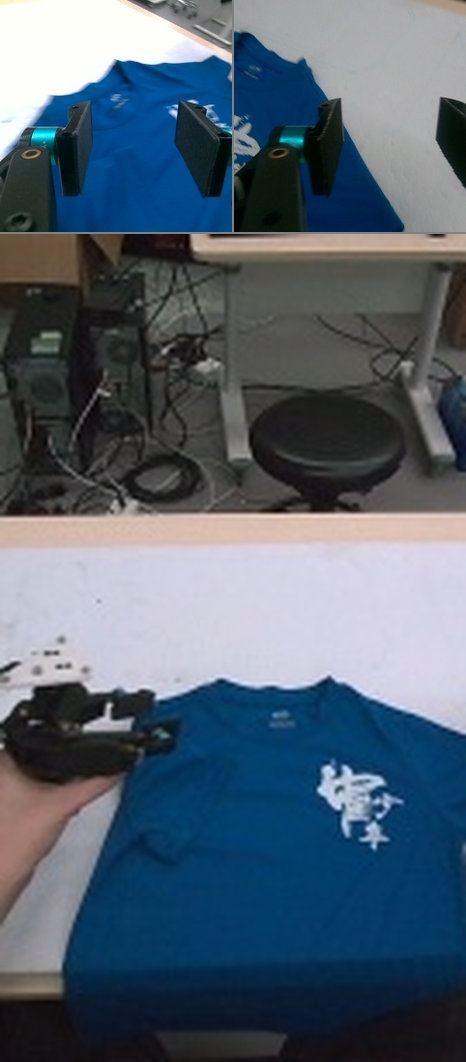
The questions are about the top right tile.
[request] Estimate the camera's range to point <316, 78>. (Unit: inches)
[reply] ~10.5 in
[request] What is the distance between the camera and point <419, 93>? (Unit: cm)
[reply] ~23.6 cm
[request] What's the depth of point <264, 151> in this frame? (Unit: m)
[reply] ~0.076 m
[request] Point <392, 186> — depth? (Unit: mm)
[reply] ~181 mm
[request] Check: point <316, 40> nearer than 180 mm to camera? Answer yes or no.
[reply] no
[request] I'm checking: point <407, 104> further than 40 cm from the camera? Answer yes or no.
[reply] no
